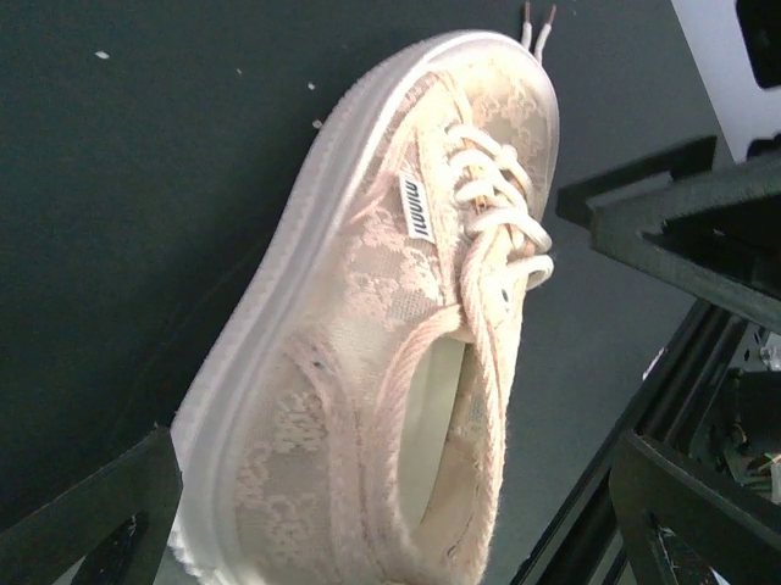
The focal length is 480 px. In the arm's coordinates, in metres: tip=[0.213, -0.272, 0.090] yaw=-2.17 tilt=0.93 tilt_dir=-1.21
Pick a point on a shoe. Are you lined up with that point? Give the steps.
Shoe: at (337, 432)
Where the gripper would land if lowered vertically: (329, 455)
Offset right in the image ≈ 0.002 m
Offset up in the image ≈ 0.005 m
Image right, in the arm's axes = (cos(yaw), sin(yaw)) = (cos(-2.17), sin(-2.17)) = (-0.564, -0.826)
Image up, in the arm's axes = (-sin(yaw), cos(yaw)) = (0.826, -0.564)
Move = offset right × image right + offset up × image up = 0.002 × (-0.564, -0.826) + 0.005 × (0.826, -0.564) = (0.003, -0.004) m
Goal = tip + move = (0.213, -0.272) + (0.003, -0.004) = (0.216, -0.276) m
Distance to move = √(0.003² + (-0.004)²) = 0.005 m
Lined up (within 0.02 m)? 0.005 < 0.02, so yes
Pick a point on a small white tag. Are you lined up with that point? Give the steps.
Small white tag: at (413, 194)
Where the gripper would land if lowered vertically: (329, 455)
Offset right in the image ≈ 0.027 m
Offset up in the image ≈ 0.078 m
Image right, in the arm's axes = (cos(yaw), sin(yaw)) = (cos(-2.17), sin(-2.17)) = (-0.564, -0.826)
Image up, in the arm's axes = (-sin(yaw), cos(yaw)) = (0.826, -0.564)
Move = offset right × image right + offset up × image up = 0.027 × (-0.564, -0.826) + 0.078 × (0.826, -0.564) = (0.049, -0.066) m
Goal = tip + move = (0.213, -0.272) + (0.049, -0.066) = (0.262, -0.338) m
Distance to move = √(0.049² + (-0.066)²) = 0.082 m
Lined up (within 0.02 m)? 0.082 ≥ 0.02, so no
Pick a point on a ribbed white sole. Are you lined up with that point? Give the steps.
Ribbed white sole: at (215, 411)
Where the gripper would land if lowered vertically: (329, 455)
Offset right in the image ≈ -0.023 m
Offset up in the image ≈ 0.010 m
Image right, in the arm's axes = (cos(yaw), sin(yaw)) = (cos(-2.17), sin(-2.17)) = (-0.564, -0.826)
Image up, in the arm's axes = (-sin(yaw), cos(yaw)) = (0.826, -0.564)
Move = offset right × image right + offset up × image up = -0.023 × (-0.564, -0.826) + 0.010 × (0.826, -0.564) = (0.021, 0.013) m
Goal = tip + move = (0.213, -0.272) + (0.021, 0.013) = (0.234, -0.259) m
Distance to move = √(0.021² + 0.013²) = 0.025 m
Lined up (within 0.02 m)? 0.025 ≥ 0.02, so no
